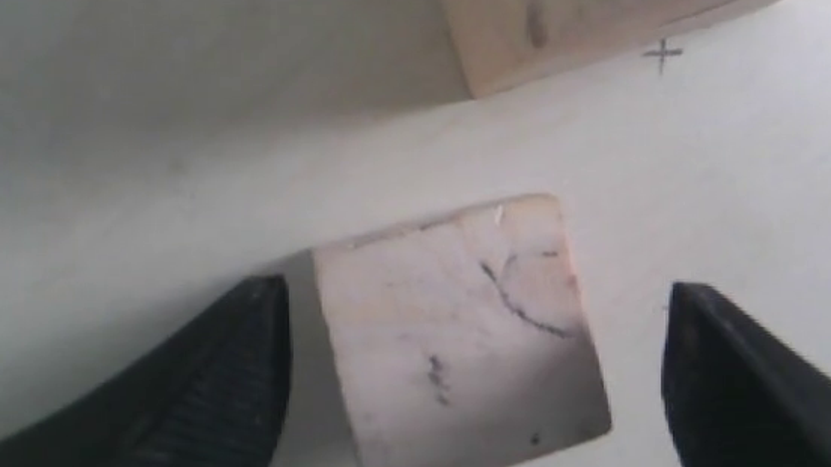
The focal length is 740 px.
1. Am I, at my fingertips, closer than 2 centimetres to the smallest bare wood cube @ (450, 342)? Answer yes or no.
yes
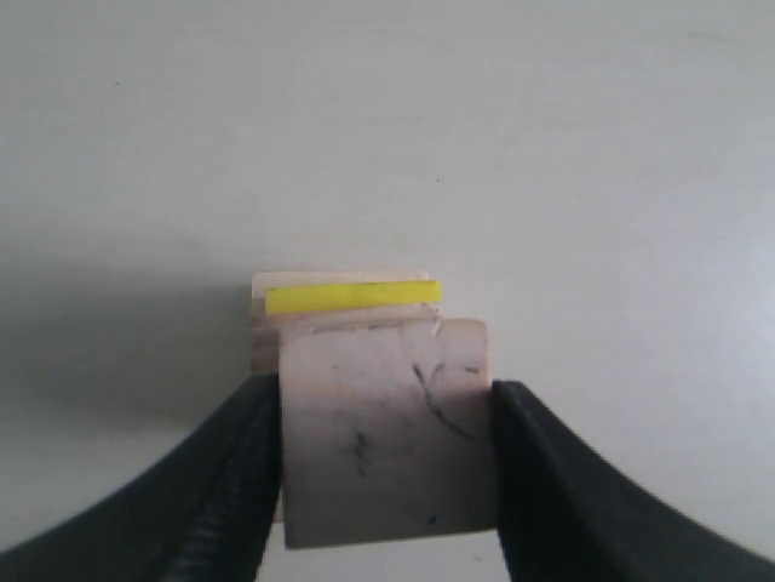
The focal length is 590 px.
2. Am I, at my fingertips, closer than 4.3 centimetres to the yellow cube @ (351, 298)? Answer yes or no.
no
